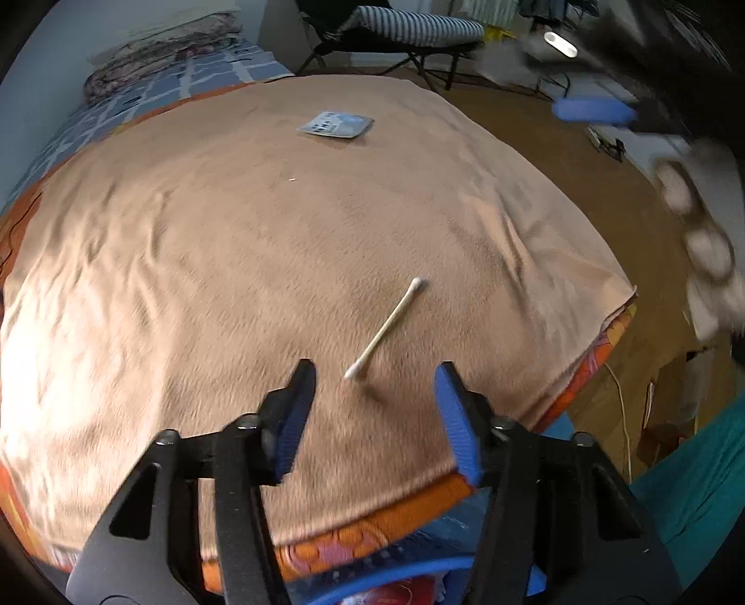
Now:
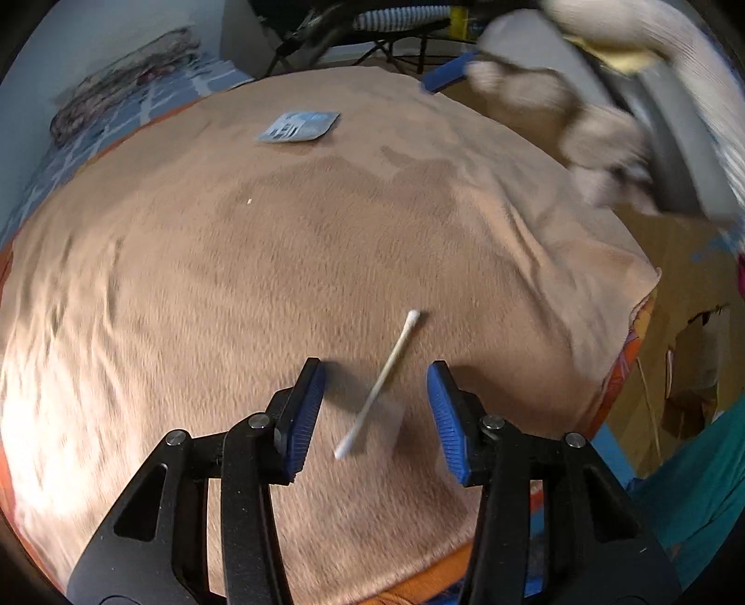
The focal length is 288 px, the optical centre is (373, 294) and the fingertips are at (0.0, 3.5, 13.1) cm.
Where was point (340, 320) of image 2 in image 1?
[359, 276]
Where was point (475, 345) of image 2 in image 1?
[462, 314]
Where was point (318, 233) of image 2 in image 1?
[348, 212]
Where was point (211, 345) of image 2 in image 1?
[250, 283]
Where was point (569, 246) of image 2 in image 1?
[553, 255]
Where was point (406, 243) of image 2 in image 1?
[417, 229]
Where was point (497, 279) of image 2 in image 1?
[485, 267]
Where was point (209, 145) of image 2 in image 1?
[256, 127]
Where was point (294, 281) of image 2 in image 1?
[326, 244]
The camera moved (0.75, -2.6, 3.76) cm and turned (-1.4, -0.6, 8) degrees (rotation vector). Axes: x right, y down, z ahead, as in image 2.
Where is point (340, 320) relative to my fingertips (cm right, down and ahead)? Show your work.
Match in image 1: (359, 276)
Lens distortion: small
Without the rotation = (359, 276) rotated by (1.4, 0.6, -8) degrees = (359, 271)
Shift in y = 271 - 320 = -49 px
Pixels from centre = 271 - 294 = -23 px
Depth = (focal length × move down - pixels from centre × move ahead) / shift = (288 × (-2.6) - (-23) × 3.76) / (-49) = (-748.8 - (-86.48)) / (-49) = -662.32 / (-49) = 13.5 cm
Right of the camera = (x - centre x) × depth / focal length = (340 - 373) × 13.5 / 288 = -1.5 cm
Down from the camera = (y - centre y) × depth / focal length = (320 - 294) × 13.5 / 288 = 1.2 cm
Offset = (right, down, depth) - fingertips = (-1.5, 1.2, 13.5) - (0.0, 3.5, 13.1) = (-1.5, -2.3, 0.4) cm
Would closing now pinch that exact spot? no
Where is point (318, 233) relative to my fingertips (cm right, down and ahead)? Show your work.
Match in image 1: (348, 212)
Lens distortion: too large to triangulate
Depth by eye ≈ 16.4 cm
Right of the camera = (x - centre x) × depth / focal length = (318 - 373) × 16.4 / 288 = -3.1 cm
Down from the camera = (y - centre y) × depth / focal length = (233 - 294) × 16.4 / 288 = -3.5 cm
Offset = (right, down, depth) - fingertips = (-3.1, -3.5, 16.4) - (0.0, 3.5, 13.1) = (-3.1, -7.0, 3.3) cm
Would closing now pinch that exact spot? no
